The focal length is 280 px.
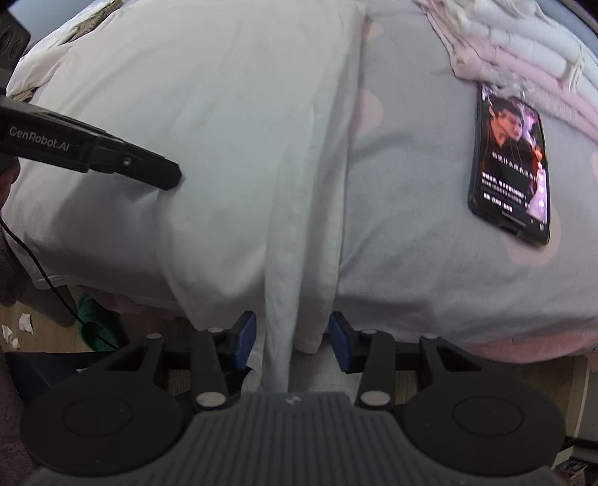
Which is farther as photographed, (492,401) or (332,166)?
(332,166)

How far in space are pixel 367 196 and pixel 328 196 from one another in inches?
0.95

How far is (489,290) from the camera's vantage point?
0.466ft

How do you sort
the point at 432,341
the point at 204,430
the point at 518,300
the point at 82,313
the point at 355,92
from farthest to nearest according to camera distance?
the point at 82,313
the point at 355,92
the point at 518,300
the point at 432,341
the point at 204,430

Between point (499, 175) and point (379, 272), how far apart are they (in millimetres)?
116

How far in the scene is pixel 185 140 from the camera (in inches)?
7.21

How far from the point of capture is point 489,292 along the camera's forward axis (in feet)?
0.466

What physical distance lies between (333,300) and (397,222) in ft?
0.190

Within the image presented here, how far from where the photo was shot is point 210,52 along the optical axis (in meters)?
0.225

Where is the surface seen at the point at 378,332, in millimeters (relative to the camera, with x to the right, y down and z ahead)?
(31, 29, 96)

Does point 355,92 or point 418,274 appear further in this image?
point 355,92

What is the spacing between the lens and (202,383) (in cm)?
6.3

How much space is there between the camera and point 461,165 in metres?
0.163

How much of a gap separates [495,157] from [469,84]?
97 mm

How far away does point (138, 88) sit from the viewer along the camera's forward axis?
0.717 feet

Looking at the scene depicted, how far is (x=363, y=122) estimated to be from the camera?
177 millimetres

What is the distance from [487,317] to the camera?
5.62 inches

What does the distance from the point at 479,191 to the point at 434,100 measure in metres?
0.089

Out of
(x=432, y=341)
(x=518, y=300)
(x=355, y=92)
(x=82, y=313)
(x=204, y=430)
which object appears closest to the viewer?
(x=204, y=430)

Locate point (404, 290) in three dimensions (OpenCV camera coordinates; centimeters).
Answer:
(6.2, 2.1, 14.8)

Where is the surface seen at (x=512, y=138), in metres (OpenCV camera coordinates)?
(0.174, -0.091, 0.159)

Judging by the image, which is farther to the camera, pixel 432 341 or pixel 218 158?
pixel 218 158
